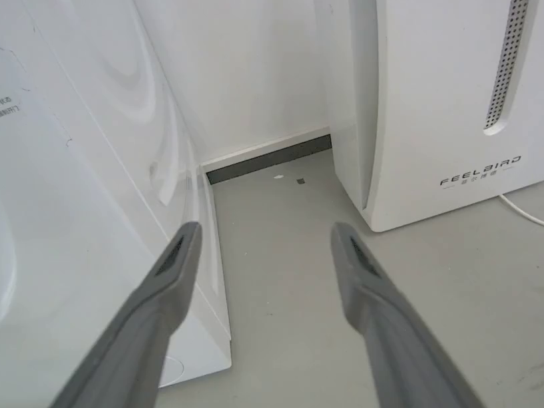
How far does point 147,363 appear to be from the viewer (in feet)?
0.212

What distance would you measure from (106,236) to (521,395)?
1.692ft

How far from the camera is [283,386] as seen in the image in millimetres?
467

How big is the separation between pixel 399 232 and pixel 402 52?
0.344 m

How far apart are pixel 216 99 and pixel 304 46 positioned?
224 mm

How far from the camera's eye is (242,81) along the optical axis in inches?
28.97

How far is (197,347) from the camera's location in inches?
16.48

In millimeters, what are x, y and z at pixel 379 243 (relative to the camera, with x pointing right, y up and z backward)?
(201, -74, -622)

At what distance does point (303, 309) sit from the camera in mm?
556

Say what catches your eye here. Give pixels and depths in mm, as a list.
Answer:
- white FEELBAIRD appliance (434,76): 425 mm

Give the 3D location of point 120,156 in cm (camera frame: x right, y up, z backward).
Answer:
(-14.1, 4.4, -29.8)

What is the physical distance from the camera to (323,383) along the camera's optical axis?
0.460 metres

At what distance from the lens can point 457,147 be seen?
0.513m

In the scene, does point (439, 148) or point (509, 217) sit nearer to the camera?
point (439, 148)

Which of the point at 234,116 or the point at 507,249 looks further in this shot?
the point at 234,116

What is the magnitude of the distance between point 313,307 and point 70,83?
1.538 feet

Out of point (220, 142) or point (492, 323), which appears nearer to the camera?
point (492, 323)

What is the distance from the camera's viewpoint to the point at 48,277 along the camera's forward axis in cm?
28.9
